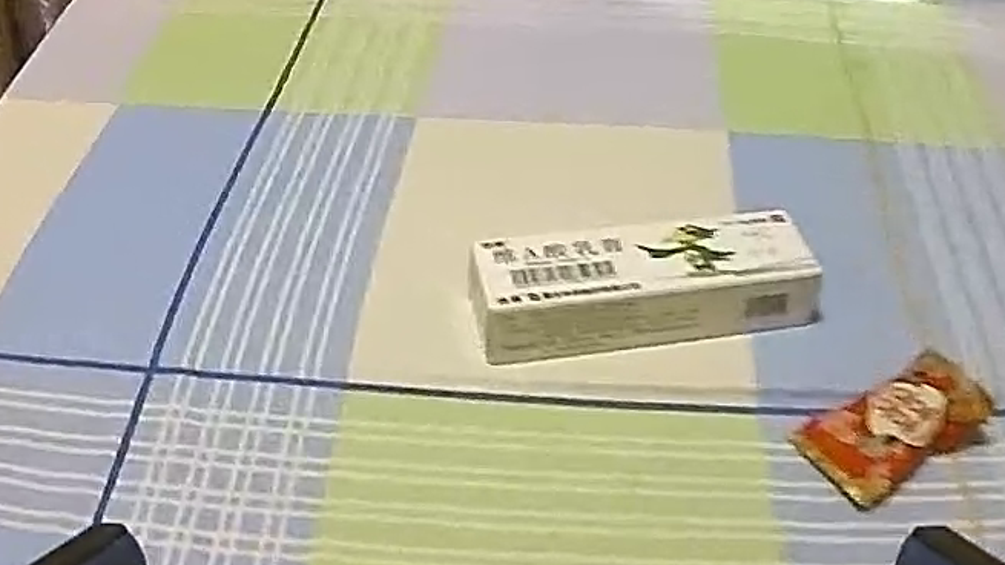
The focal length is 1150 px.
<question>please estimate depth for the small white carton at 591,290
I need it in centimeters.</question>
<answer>About 40.2 cm.</answer>
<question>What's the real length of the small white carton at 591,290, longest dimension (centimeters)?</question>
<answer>About 12.9 cm.</answer>
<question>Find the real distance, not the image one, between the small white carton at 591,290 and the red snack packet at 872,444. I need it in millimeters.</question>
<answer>About 111 mm.</answer>
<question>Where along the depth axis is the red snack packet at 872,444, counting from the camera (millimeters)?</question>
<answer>About 375 mm.</answer>
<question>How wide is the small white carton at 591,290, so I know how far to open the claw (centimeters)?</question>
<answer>About 4.5 cm.</answer>
